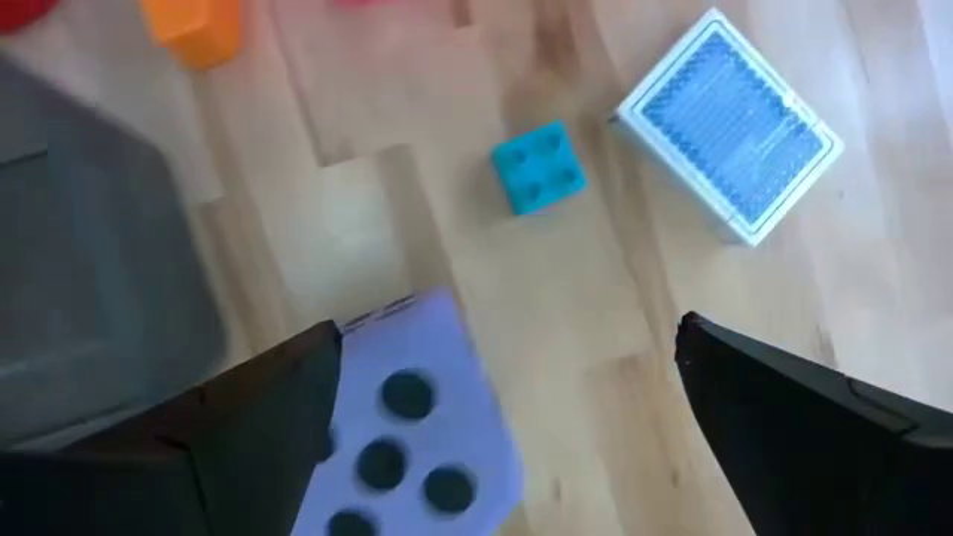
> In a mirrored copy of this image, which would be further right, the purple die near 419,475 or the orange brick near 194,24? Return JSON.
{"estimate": "the orange brick"}
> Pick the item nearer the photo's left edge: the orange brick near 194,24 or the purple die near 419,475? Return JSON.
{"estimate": "the orange brick"}
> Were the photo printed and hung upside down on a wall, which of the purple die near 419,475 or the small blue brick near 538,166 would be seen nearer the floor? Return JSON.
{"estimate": "the small blue brick"}
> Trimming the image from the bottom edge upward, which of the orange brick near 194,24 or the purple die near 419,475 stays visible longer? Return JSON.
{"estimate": "the orange brick"}
